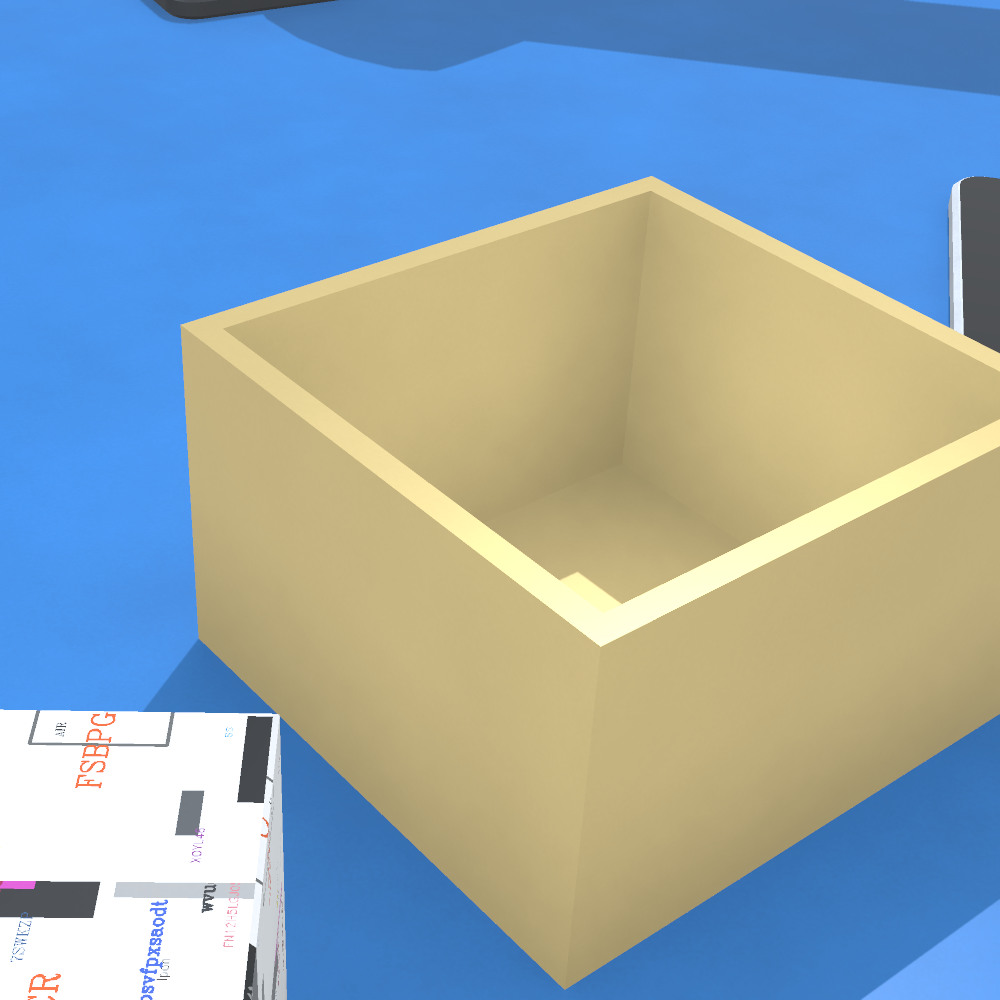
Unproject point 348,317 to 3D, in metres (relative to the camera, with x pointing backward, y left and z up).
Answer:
(-0.325, 0.027, 0.033)

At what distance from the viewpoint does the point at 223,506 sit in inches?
12.52

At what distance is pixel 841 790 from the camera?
310mm

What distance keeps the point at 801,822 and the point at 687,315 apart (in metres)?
0.111

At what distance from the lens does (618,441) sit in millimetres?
395

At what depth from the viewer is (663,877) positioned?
0.929 ft

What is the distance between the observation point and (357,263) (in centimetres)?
47.9

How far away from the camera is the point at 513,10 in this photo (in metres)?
0.649

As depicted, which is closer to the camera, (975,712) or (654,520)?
(975,712)

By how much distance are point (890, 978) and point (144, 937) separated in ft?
0.432

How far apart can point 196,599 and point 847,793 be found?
0.126 m

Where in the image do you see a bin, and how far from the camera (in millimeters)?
(620, 475), 395 millimeters

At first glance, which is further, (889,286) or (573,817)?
(889,286)

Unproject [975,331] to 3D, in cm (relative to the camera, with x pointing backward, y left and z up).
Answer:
(-44.7, -11.8, 4.2)

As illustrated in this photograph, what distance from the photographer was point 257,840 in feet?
0.722

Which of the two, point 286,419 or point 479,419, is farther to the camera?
point 479,419

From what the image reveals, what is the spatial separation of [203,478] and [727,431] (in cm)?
11.1

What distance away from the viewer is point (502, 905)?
0.286 metres
